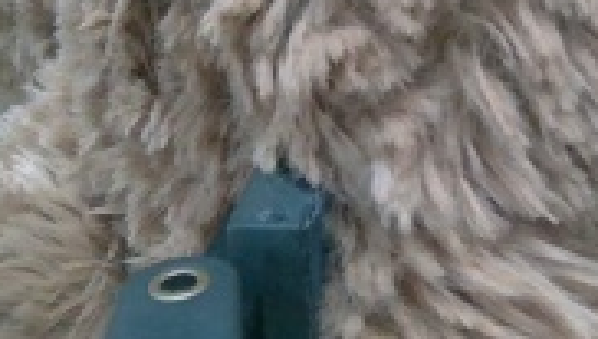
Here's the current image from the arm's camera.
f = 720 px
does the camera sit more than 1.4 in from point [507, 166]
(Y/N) Y
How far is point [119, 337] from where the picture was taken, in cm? 6.6 cm
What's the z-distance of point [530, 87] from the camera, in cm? 7.4 cm
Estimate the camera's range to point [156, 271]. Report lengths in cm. 7.4 cm
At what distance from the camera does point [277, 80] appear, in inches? 3.2 in
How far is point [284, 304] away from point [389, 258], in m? 0.012 m
